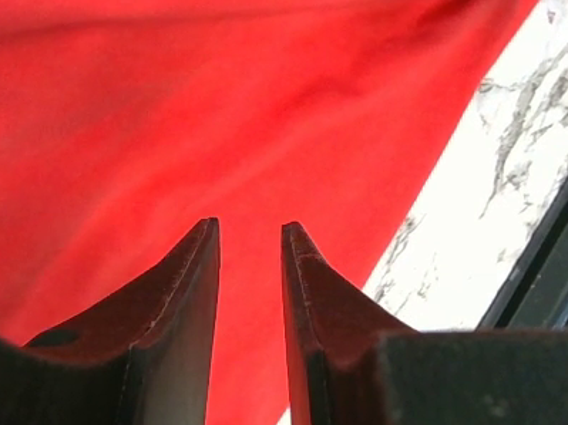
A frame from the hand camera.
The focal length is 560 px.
Along the approach direction, how far is the red cloth at pixel 106,31 past the fingertips? Tell me briefly.

0.064 m.

What's the lateral misalignment of the red cloth at pixel 106,31 relative to the jaws? Tell me briefly.

Best guess: 0.046 m left.

